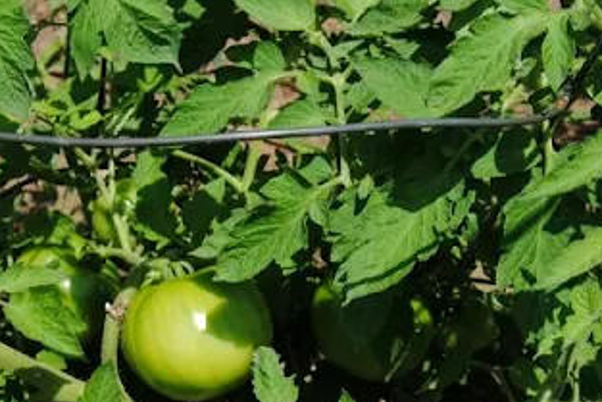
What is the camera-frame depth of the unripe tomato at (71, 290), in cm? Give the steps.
Edges: (24, 251), (95, 341)
Actual size across the line of sight: about 5.7 cm
Apparent size = sqrt((95 - 24)^2 + (341 - 251)^2) = 115 px
Focal length: about 2920 px
Depth = focal length * actual size / apparent size = 2920 * 5.7 / 115 = 144.7 cm
